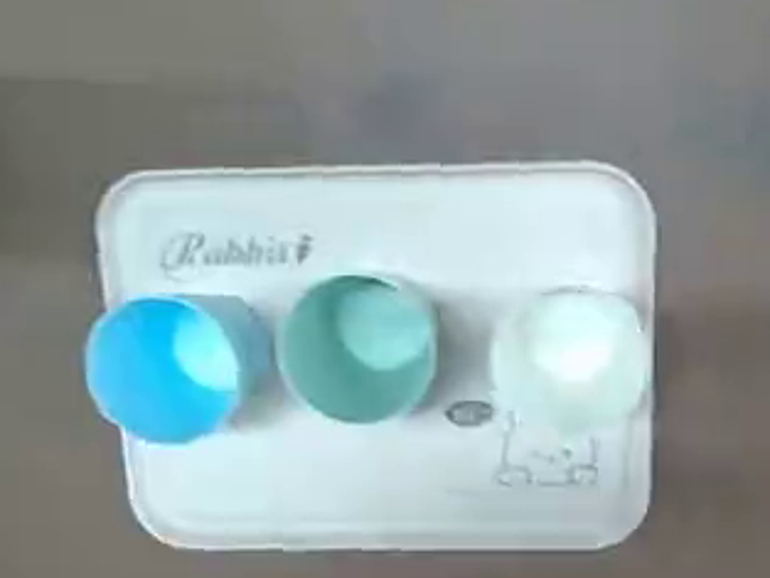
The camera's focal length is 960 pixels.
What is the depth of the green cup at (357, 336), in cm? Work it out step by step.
Real size ≈ 8.2 cm
Edges: (357, 276), (357, 421)
Size in pixels = 421 − 276 = 145 px
Depth = focal length × real size ÷ size in pixels = 960 × 8.2 ÷ 145 = 54.3 cm
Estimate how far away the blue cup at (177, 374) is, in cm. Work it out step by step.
Real size ≈ 7.8 cm
Edges: (177, 296), (177, 443)
Size in pixels = 443 − 296 = 147 px
Depth = focal length × real size ÷ size in pixels = 960 × 7.8 ÷ 147 = 50.9 cm
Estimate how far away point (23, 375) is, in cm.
55.9
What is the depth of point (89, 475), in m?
0.574
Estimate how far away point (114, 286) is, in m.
0.544
